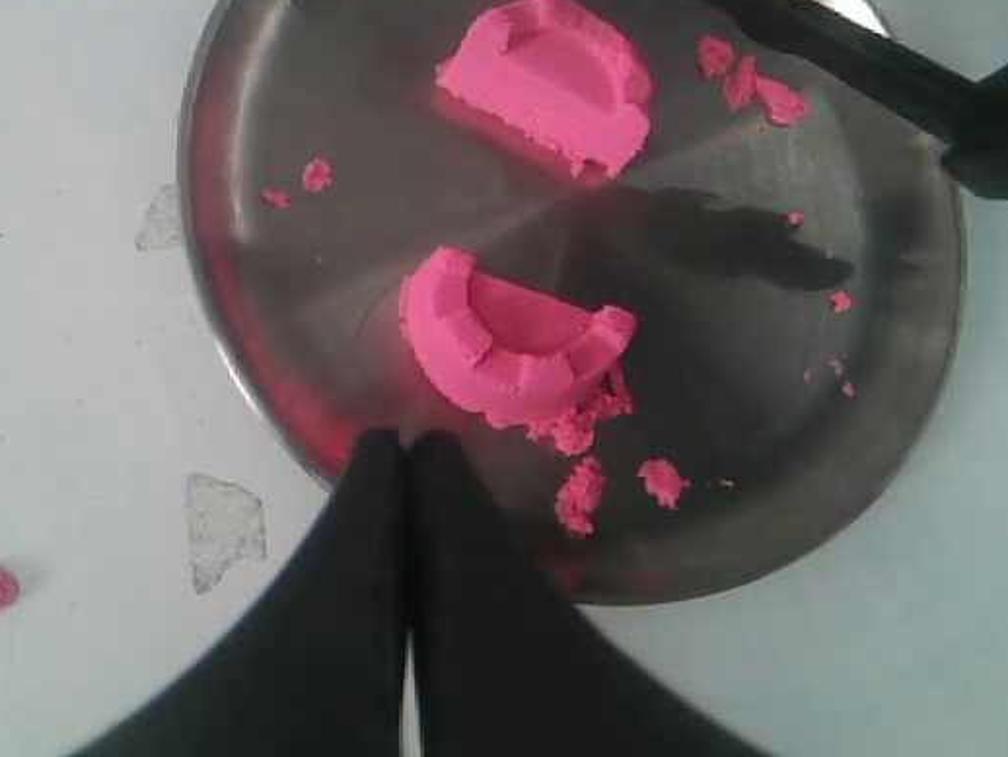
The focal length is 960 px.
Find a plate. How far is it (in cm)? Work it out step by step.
Location: (335, 22)
Opposite edges: (197, 58), (899, 466)
Size in the image = sqrt((899 - 197)^2 + (466 - 58)^2) = 812 px
Actual size ≈ 25.9 cm
Depth = focal length * actual size / size in the image = 960 * 25.9 / 812 = 30.6 cm
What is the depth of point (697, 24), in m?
0.352
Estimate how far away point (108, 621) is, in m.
0.261
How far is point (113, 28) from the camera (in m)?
0.314
